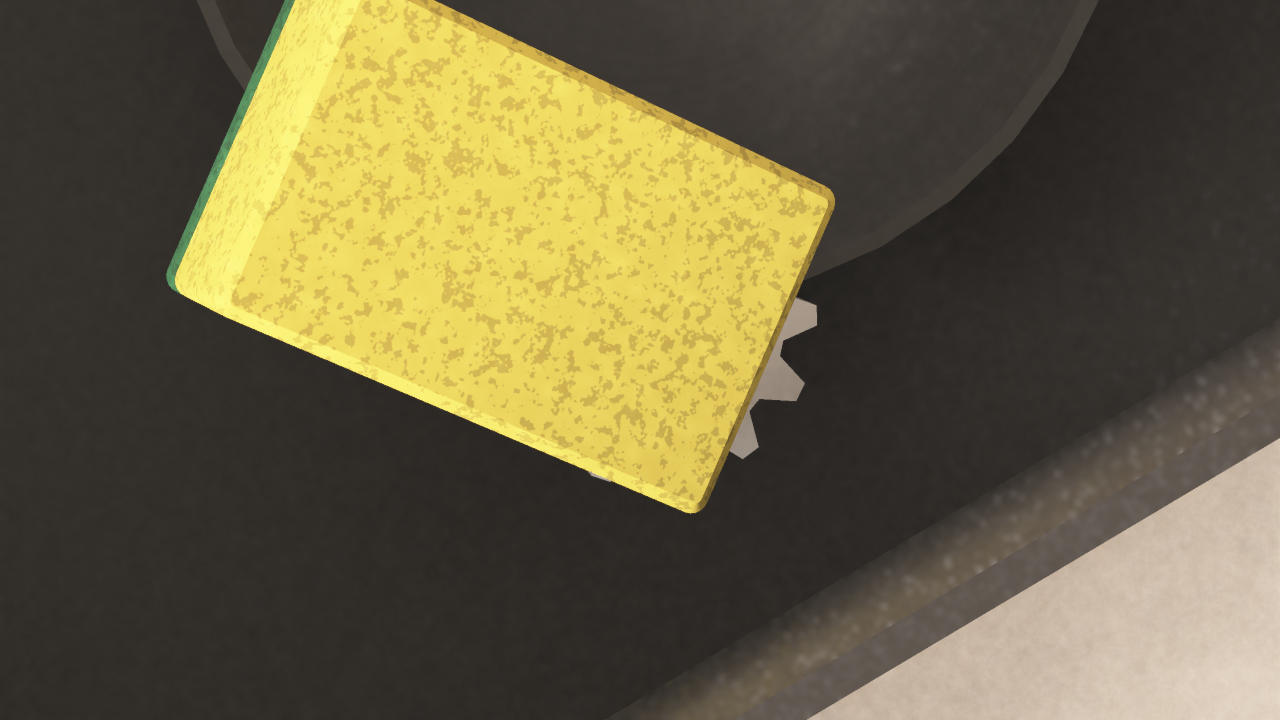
How far into the scene is the sponge @ (503, 239), counting from the camera (inches)? Just the number.
20.4
What distance separates the point at (759, 375) from the camera (inches)? Just the number.
21.1
depth from camera for the point at (487, 21)
Report lengths in inches. Just the number.
25.4
Which one's further back, the point at (209, 145) or the point at (696, 414)?
point at (209, 145)
